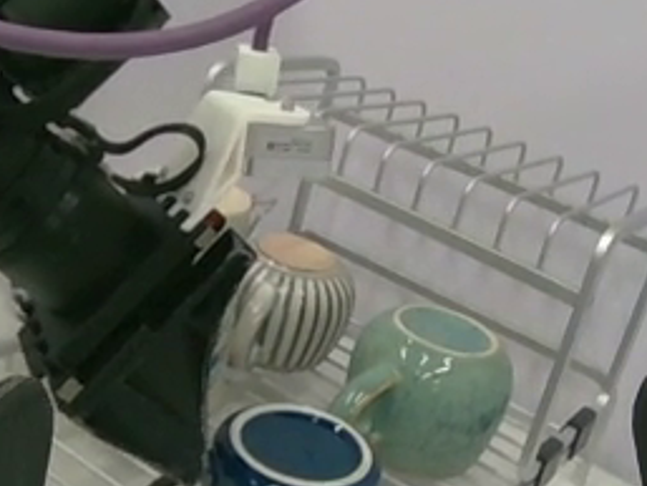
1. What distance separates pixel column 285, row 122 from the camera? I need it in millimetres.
401 millimetres
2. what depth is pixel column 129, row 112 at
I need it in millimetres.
1000 millimetres
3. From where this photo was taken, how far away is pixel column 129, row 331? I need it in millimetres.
404 millimetres
